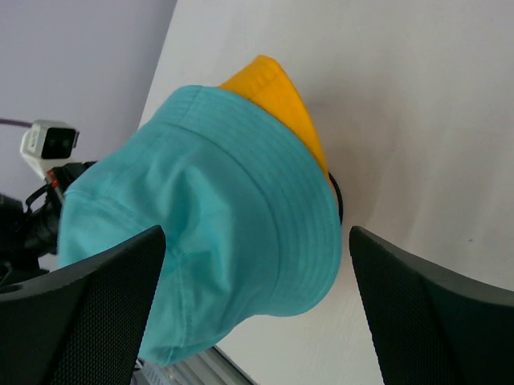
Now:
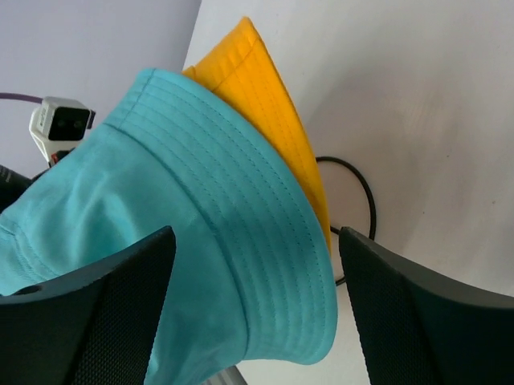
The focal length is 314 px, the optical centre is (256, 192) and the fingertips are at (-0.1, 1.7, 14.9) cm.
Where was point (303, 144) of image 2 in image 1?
[316, 139]
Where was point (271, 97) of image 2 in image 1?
[292, 107]
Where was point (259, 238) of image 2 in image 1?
[293, 200]
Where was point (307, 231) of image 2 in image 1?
[324, 195]
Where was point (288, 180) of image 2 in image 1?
[310, 160]
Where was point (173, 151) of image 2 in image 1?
[227, 141]
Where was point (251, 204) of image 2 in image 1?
[287, 176]
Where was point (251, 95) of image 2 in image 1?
[277, 105]
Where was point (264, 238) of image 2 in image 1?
[296, 200]
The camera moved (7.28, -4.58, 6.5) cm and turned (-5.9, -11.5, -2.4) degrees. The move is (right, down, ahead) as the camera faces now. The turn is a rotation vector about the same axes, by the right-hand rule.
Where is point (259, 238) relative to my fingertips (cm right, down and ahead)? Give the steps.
Match in image 1: (293, 200)
Lens distortion: small
With the camera's turn undone = (293, 200) rotated by (5.9, 11.5, 2.4) degrees = (360, 170)
Shift in x = 360 - 259 = 101 px
Pixels from centre = 360 - 256 = 104 px
Depth = (focal length * move right - pixels from centre * move ahead) / shift = (314 * 7.28 - 104 * 6.5) / 101 = (2285.92 - 676) / 101 = 1609.92 / 101 = 15.9 cm
Right of the camera = (x - centre x) * depth / focal length = (259 - 256) * 15.9 / 314 = 0.2 cm
Down from the camera = (y - centre y) * depth / focal length = (238 - 192) * 15.9 / 314 = 2.3 cm
Offset = (right, down, depth) - fingertips = (0.2, 2.3, 15.9) - (-0.1, 1.7, 14.9) = (0.3, 0.6, 1.0) cm
Between the fingers? maybe
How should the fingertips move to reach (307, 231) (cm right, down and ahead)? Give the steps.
Match in image 1: (324, 195)
Lens distortion: small
With the camera's turn undone = (324, 195) rotated by (5.9, 11.5, 2.4) degrees = (395, 166)
Shift in x = 395 - 307 = 88 px
Pixels from centre = 395 - 256 = 139 px
Depth = (focal length * move right - pixels from centre * move ahead) / shift = (314 * 7.28 - 139 * 6.5) / 88 = (2285.92 - 903.5) / 88 = 1382.42 / 88 = 15.7 cm
Right of the camera = (x - centre x) * depth / focal length = (307 - 256) * 15.7 / 314 = 2.5 cm
Down from the camera = (y - centre y) * depth / focal length = (231 - 192) * 15.7 / 314 = 1.9 cm
Offset = (right, down, depth) - fingertips = (2.5, 1.9, 15.7) - (-0.1, 1.7, 14.9) = (2.6, 0.2, 0.8) cm
Between the fingers? maybe
